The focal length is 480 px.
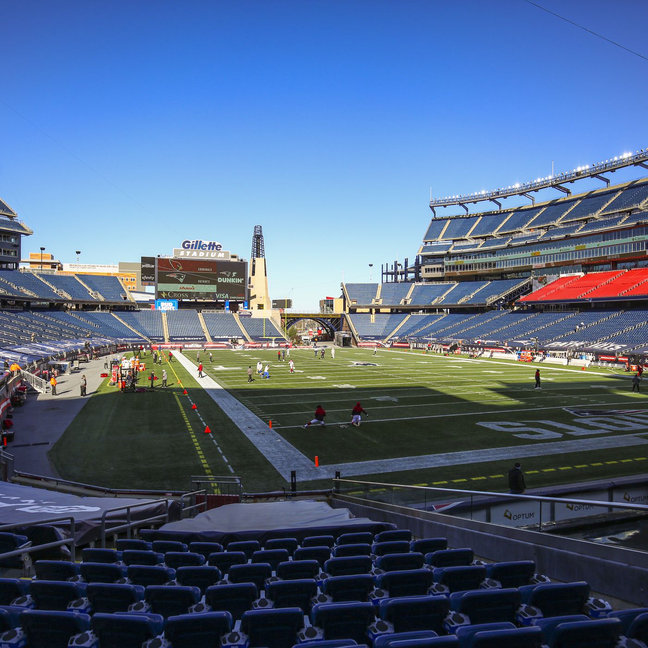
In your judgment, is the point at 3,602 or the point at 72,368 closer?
the point at 3,602

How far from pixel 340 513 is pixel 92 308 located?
81.3m

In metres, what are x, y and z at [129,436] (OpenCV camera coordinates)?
(-7.76, 4.48, 19.00)

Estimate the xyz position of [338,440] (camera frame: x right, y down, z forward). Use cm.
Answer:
(58, 461, 1883)

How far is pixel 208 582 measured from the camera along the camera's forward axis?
4.83m

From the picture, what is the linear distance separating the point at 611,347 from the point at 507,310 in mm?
30025

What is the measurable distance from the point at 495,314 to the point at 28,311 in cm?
6530

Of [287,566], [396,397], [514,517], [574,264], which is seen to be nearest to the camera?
[287,566]

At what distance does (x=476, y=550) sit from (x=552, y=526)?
1.16 metres

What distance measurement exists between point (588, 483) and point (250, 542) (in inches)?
395

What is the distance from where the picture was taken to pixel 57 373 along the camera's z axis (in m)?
36.4

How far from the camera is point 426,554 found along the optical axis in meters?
5.80

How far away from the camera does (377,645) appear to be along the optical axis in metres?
2.90

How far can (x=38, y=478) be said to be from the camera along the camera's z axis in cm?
1245

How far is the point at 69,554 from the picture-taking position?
6.48 metres

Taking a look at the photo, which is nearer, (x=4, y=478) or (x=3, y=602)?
(x=3, y=602)

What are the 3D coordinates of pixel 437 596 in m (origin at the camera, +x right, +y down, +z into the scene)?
(0.89, 2.13, 3.73)

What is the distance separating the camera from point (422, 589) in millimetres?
4426

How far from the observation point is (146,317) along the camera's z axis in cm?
7625

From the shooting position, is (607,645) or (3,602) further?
(3,602)

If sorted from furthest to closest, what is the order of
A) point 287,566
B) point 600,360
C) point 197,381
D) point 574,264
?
point 574,264
point 600,360
point 197,381
point 287,566

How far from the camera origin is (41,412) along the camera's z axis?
23188 mm

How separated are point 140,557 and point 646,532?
21.2ft
